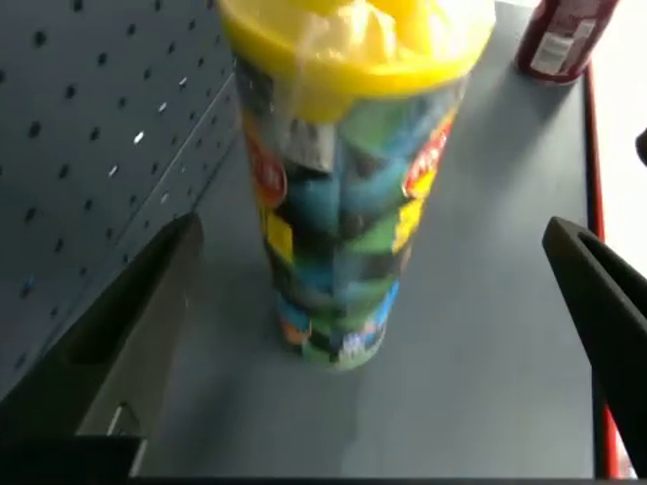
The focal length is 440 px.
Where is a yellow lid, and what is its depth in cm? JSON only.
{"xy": [357, 47], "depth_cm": 9.5}
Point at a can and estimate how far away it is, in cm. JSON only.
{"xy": [566, 26], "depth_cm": 37.5}
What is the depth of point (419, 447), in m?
0.24
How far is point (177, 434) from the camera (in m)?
0.24
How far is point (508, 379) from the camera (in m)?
0.26
